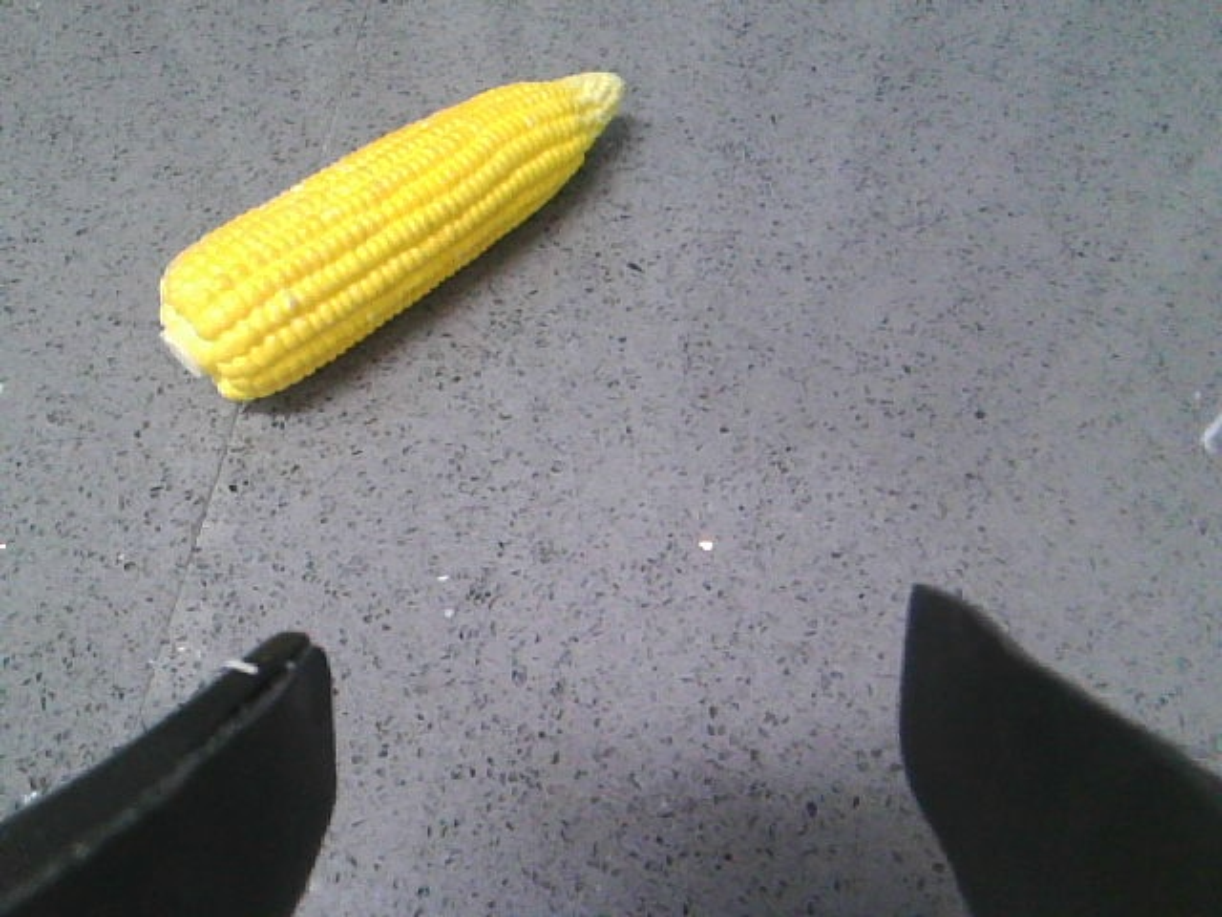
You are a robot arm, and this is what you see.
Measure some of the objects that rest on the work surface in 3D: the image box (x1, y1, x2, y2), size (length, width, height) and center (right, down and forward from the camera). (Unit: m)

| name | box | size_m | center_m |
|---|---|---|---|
| yellow corn cob | [160, 73, 622, 401] | [0.177, 0.040, 0.046] | [-0.059, -0.078, 0.310] |

